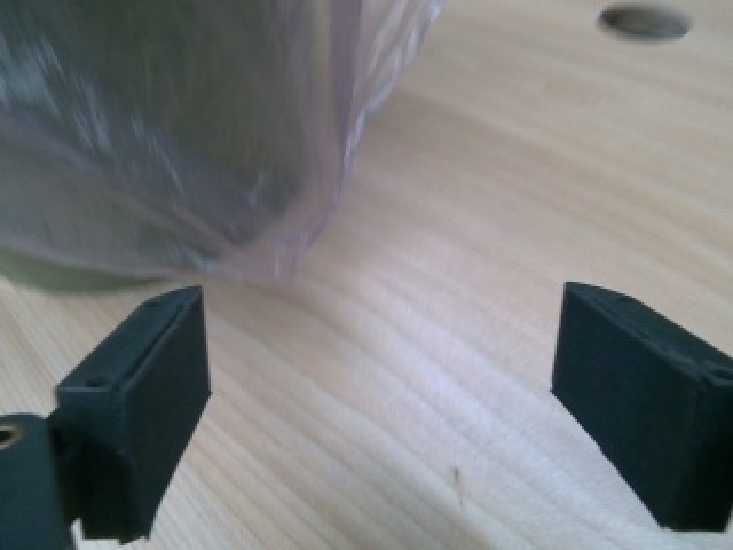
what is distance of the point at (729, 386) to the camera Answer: 6.6 centimetres
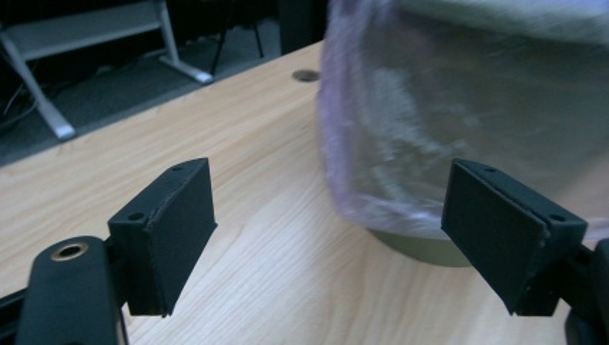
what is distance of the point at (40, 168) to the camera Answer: 32.8 centimetres
